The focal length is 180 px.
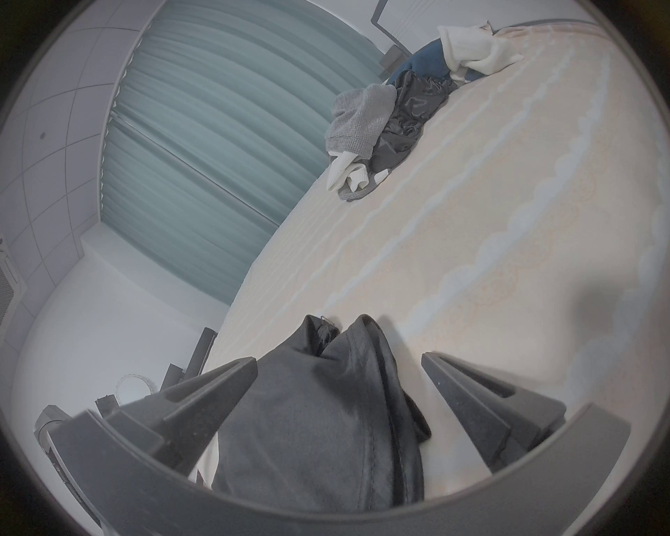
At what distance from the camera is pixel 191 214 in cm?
155.6

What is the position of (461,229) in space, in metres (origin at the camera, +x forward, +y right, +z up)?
(0.108, 0.088, 0.027)

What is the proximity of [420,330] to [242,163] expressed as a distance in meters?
1.742

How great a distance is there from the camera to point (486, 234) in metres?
0.091

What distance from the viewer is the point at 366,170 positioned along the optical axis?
0.257 meters

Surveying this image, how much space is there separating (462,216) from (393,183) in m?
0.138

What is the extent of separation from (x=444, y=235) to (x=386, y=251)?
0.181 ft

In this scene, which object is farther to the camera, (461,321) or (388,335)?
(388,335)

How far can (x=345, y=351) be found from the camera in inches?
4.51

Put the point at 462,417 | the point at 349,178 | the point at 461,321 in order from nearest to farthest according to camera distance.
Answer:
the point at 462,417 < the point at 461,321 < the point at 349,178

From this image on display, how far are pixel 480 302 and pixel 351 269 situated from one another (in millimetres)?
132

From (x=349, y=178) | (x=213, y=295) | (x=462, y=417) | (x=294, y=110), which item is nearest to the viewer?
(x=462, y=417)

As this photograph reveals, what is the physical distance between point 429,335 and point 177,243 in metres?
2.588

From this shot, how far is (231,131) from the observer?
3.684 ft

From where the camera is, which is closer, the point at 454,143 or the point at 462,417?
the point at 462,417

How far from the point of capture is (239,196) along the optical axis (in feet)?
4.910

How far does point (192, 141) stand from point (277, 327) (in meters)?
1.860

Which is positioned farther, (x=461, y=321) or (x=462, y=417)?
(x=461, y=321)

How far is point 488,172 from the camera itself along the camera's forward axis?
0.106m

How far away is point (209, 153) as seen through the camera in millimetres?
1211

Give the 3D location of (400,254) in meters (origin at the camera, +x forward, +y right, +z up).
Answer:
(0.147, 0.055, 0.012)

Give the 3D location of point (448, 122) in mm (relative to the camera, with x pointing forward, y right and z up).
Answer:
(191, 165, 212)

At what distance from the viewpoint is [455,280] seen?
96mm
